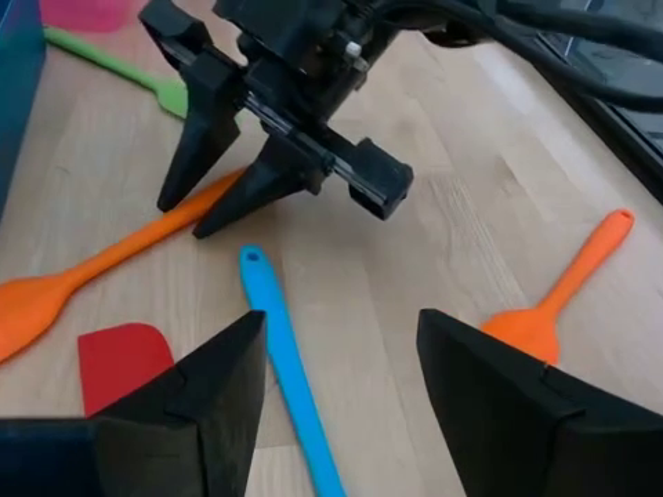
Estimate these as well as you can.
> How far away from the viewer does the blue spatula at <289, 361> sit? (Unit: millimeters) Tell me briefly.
The distance from the camera to the blue spatula at <289, 361> is 203 mm.
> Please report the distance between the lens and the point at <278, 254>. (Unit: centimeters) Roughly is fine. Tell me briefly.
The point at <278, 254> appears at a camera distance of 25 cm.
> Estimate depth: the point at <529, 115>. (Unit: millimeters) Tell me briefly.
Relative to the camera, the point at <529, 115> sits at a depth of 427 mm.
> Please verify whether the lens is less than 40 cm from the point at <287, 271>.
yes
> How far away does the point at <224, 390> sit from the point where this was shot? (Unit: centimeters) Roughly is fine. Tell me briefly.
The point at <224, 390> appears at a camera distance of 7 cm.
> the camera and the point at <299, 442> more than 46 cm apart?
no
